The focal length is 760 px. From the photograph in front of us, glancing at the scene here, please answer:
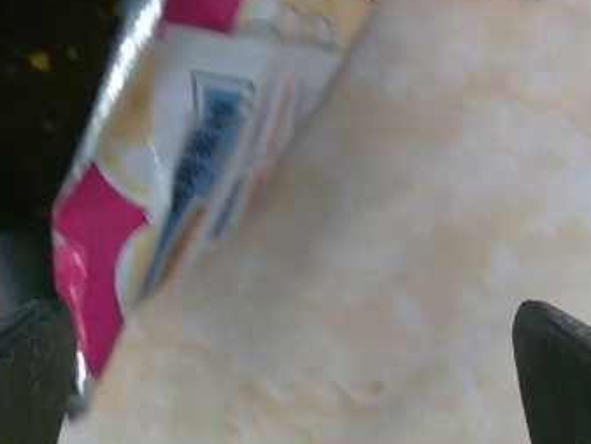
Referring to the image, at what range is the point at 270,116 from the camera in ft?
1.044

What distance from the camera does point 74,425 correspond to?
395mm

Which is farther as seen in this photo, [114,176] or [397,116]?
[397,116]

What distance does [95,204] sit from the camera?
0.809ft

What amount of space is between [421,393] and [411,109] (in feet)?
0.554

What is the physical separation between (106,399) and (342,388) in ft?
0.407

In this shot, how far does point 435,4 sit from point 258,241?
0.635ft

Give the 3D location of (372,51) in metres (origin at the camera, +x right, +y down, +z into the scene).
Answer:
(0.048, -0.106, 0.472)

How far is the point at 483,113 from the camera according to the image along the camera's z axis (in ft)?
1.456

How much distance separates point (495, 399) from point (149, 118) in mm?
229

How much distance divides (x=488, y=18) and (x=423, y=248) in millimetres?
162

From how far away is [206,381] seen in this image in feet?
1.302

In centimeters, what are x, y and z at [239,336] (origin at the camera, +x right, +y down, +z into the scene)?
(-3.0, 6.1, 40.5)

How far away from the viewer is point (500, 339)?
387 mm

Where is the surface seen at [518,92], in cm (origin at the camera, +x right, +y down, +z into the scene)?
(13.2, -7.7, 44.7)

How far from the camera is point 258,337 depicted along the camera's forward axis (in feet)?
1.323

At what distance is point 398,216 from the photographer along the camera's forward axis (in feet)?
1.387

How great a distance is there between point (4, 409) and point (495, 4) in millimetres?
431

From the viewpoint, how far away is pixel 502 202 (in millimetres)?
419

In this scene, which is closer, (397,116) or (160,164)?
(160,164)
